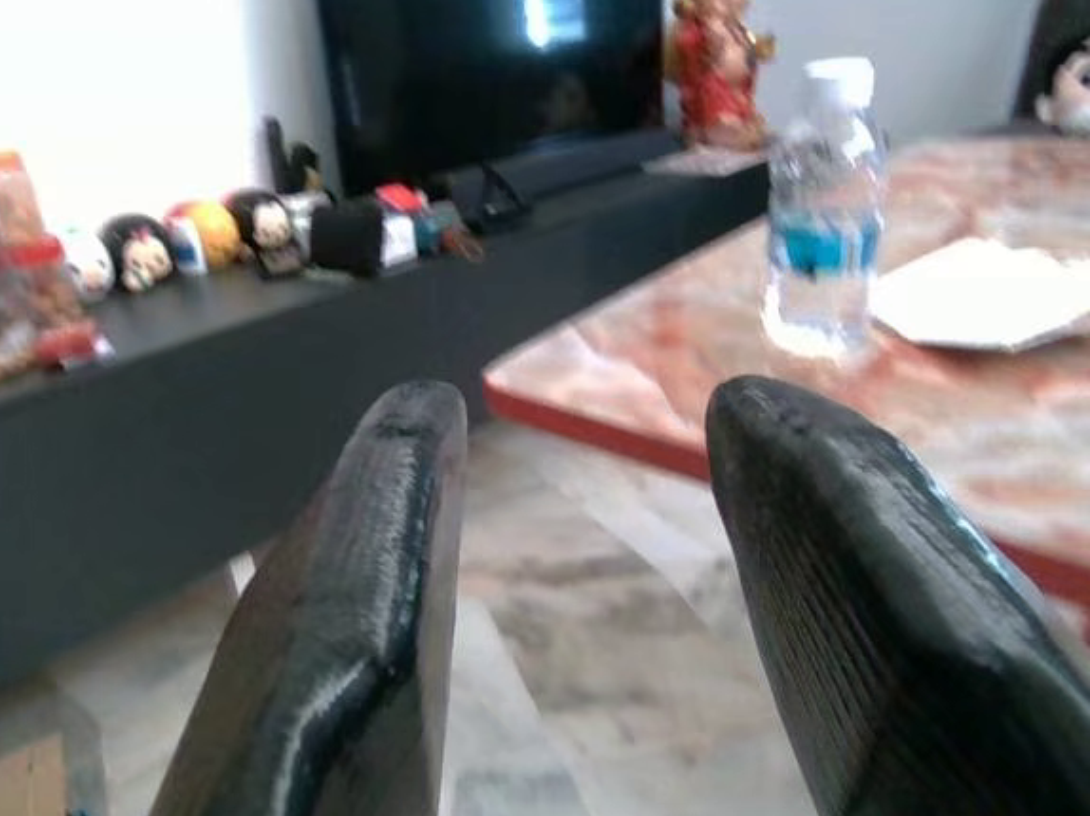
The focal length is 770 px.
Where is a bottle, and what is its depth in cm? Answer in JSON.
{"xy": [830, 156], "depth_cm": 36.5}
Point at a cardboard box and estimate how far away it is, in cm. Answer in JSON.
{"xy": [2, 807], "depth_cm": 71.2}
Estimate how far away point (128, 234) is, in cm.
115.7
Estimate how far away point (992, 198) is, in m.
0.666
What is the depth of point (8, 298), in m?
0.896
